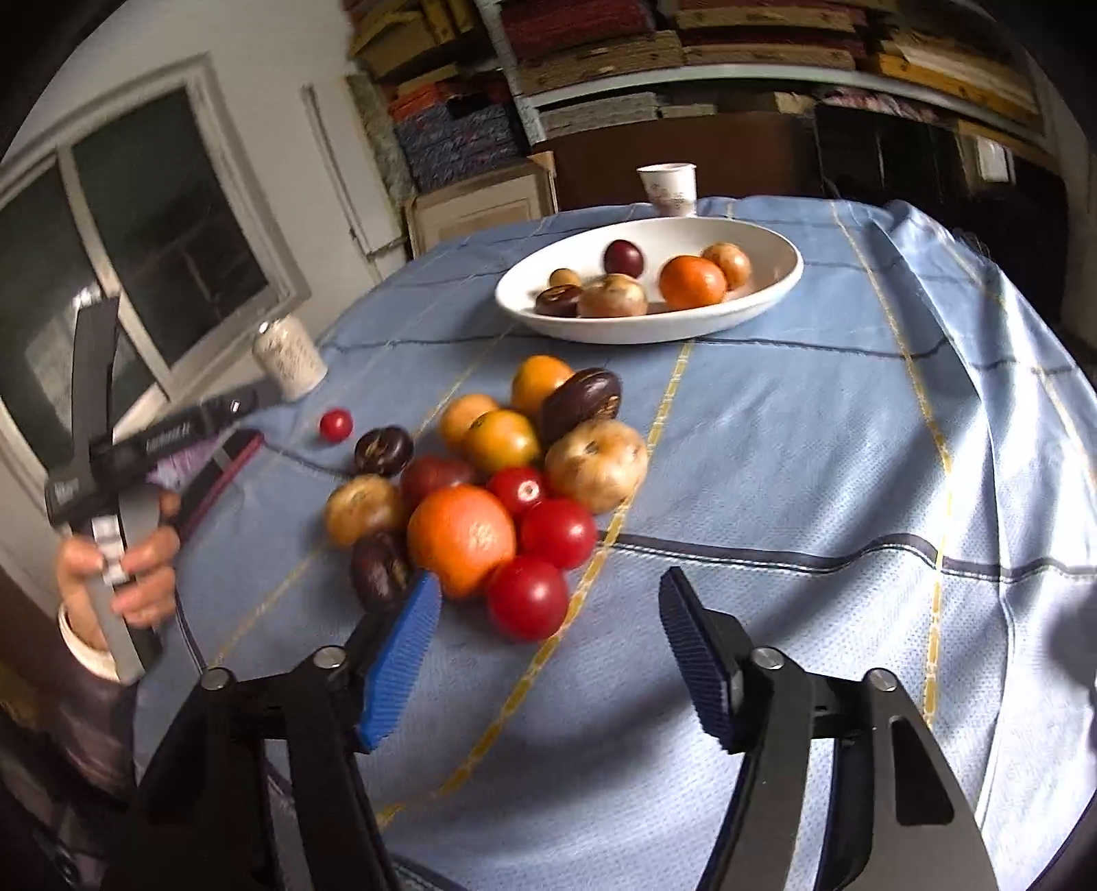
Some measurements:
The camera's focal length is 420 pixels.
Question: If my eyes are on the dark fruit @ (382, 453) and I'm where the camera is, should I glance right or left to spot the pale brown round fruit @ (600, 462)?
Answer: right

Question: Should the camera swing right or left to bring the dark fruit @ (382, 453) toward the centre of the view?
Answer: left

